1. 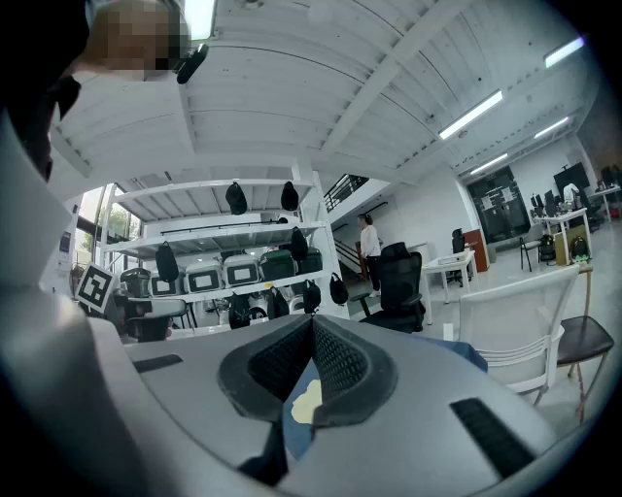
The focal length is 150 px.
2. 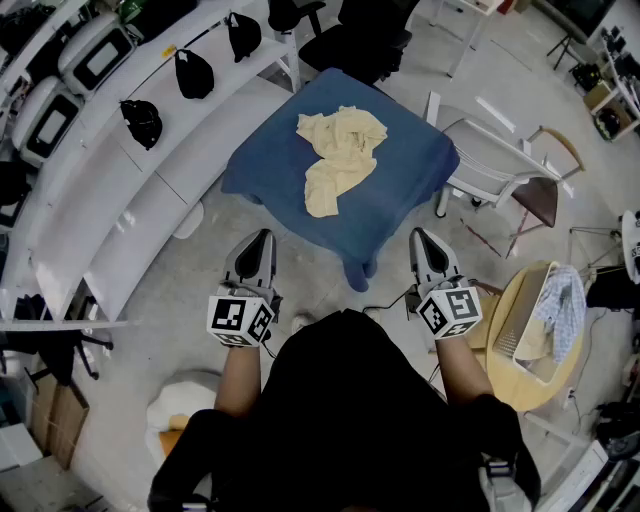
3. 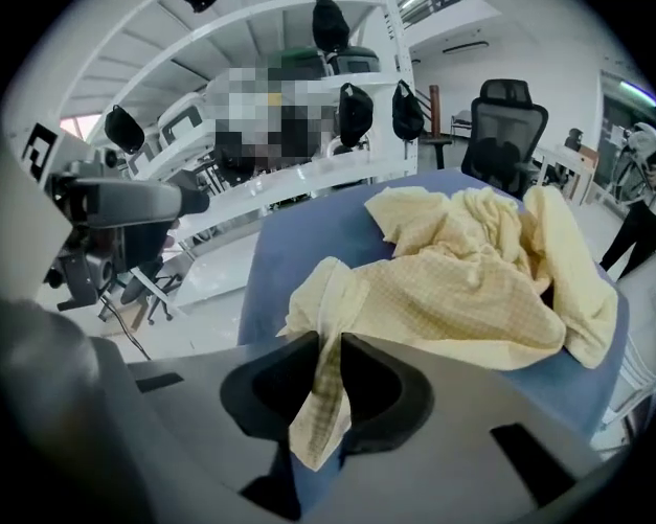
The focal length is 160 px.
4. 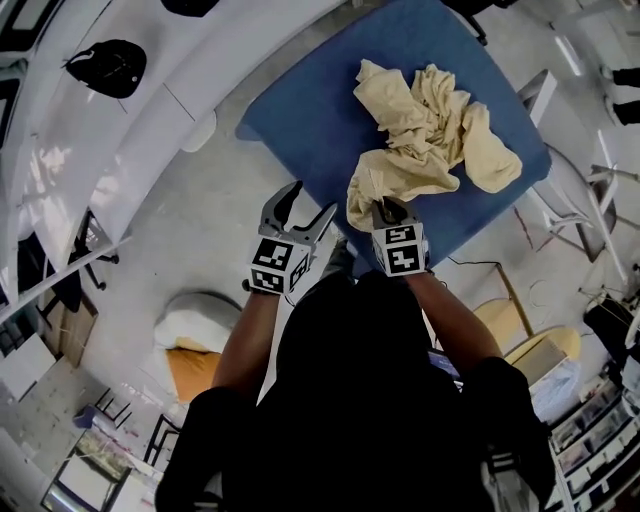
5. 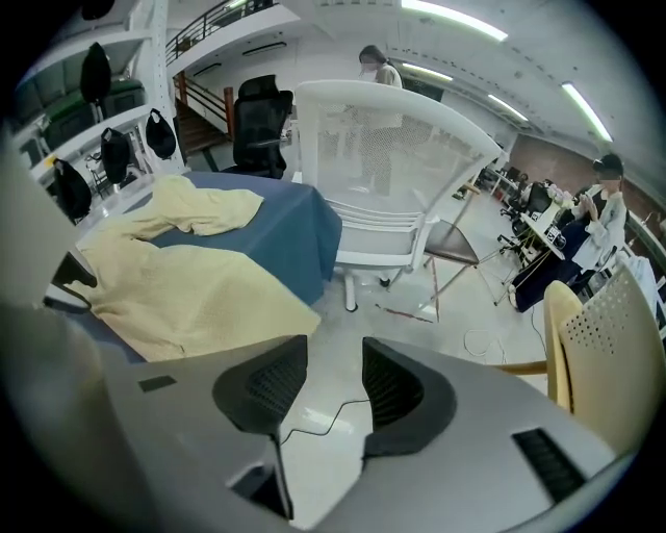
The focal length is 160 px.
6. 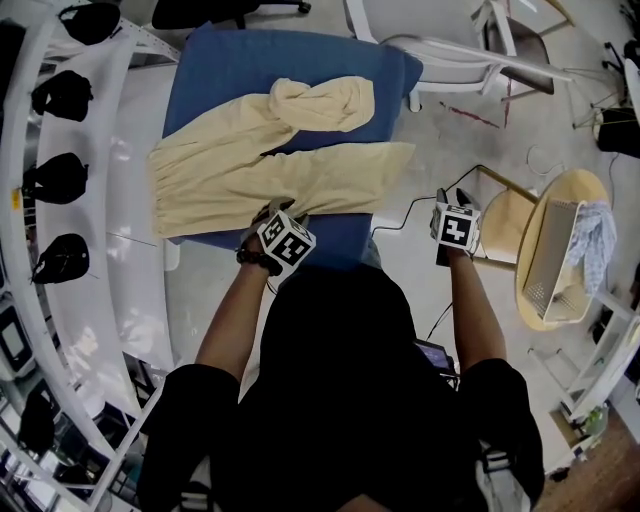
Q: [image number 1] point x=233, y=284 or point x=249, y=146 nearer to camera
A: point x=233, y=284
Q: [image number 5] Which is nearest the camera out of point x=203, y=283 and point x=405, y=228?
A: point x=203, y=283
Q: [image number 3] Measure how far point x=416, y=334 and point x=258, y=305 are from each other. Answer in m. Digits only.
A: 0.2
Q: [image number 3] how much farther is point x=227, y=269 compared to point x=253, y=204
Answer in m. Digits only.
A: 0.5
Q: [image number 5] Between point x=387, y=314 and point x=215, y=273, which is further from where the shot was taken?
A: point x=387, y=314
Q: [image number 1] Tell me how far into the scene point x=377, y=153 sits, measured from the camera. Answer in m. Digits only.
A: 2.5
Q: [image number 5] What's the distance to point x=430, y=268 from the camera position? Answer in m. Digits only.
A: 1.2
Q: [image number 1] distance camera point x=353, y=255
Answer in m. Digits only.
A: 5.2
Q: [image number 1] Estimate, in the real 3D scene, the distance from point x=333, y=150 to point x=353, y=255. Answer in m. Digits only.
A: 3.8
